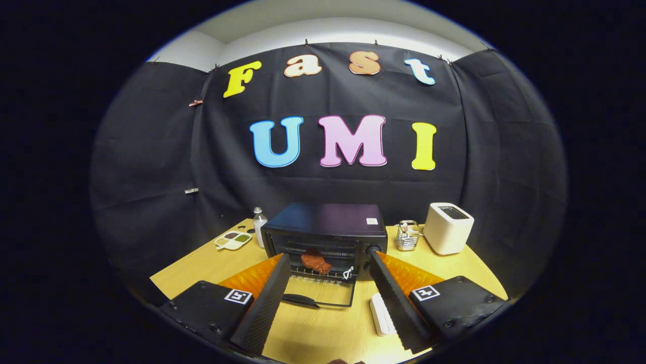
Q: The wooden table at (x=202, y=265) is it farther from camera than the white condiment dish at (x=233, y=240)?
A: no
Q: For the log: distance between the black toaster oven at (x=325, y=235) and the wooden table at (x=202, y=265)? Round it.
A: It comes to 51 centimetres.
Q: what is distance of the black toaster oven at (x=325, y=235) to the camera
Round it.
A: About 36 centimetres.
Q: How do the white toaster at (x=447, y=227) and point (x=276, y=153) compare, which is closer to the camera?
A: The white toaster at (x=447, y=227) is closest.
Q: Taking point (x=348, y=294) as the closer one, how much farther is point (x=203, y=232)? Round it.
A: My estimate is 50 centimetres.
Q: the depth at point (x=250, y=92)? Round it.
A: The camera is 77 centimetres from point (x=250, y=92).
